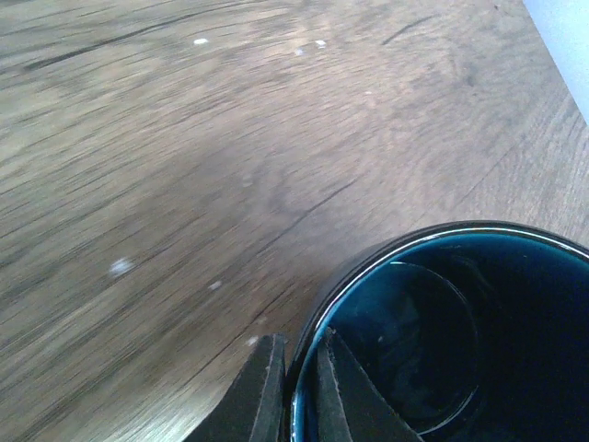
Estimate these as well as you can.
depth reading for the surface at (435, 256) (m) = 0.130
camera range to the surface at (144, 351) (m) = 0.125
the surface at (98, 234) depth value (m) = 0.125
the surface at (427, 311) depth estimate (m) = 0.151
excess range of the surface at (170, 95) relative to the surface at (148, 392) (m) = 0.026
